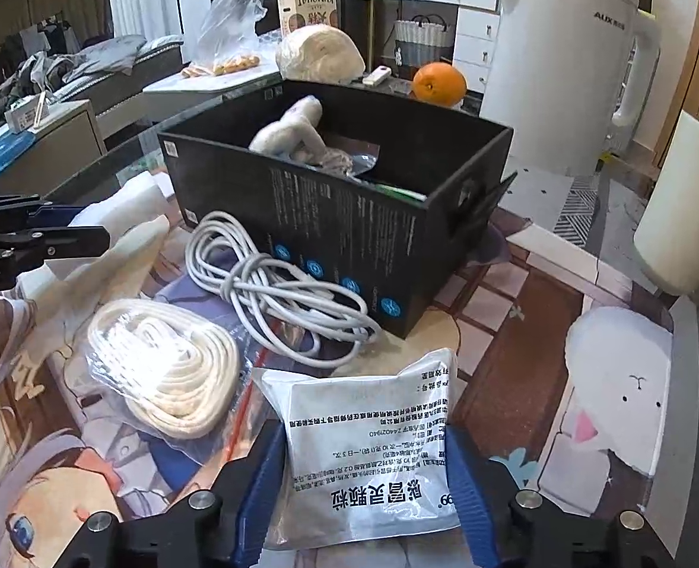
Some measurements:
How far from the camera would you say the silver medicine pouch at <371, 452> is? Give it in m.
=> 0.113 m
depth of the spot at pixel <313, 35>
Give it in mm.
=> 430 mm
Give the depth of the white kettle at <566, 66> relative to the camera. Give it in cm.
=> 24.3 cm
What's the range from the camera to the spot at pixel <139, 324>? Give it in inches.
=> 6.1 in
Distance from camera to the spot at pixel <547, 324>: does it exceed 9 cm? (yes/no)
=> Yes
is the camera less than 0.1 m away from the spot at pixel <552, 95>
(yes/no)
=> No
